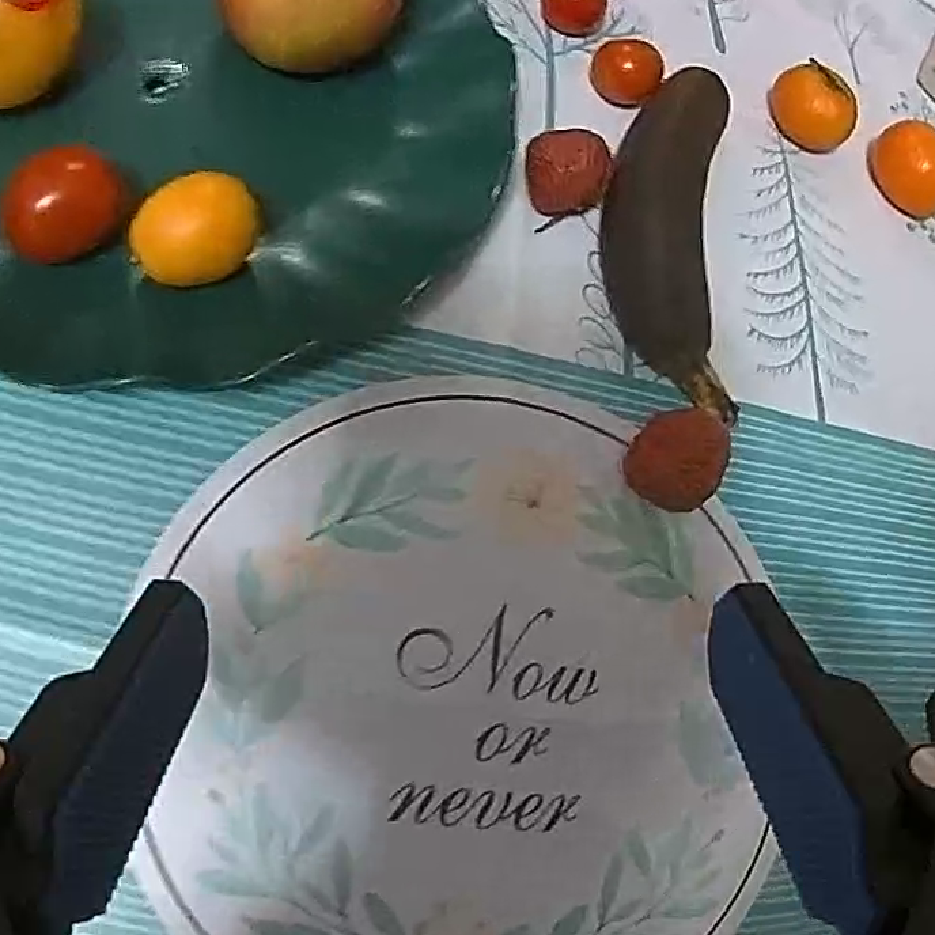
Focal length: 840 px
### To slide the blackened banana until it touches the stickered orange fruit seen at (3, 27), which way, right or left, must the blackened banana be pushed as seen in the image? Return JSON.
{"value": "left"}

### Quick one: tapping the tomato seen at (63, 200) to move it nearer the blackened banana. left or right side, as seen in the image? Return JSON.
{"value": "left"}

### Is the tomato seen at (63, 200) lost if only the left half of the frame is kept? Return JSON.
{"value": "no"}

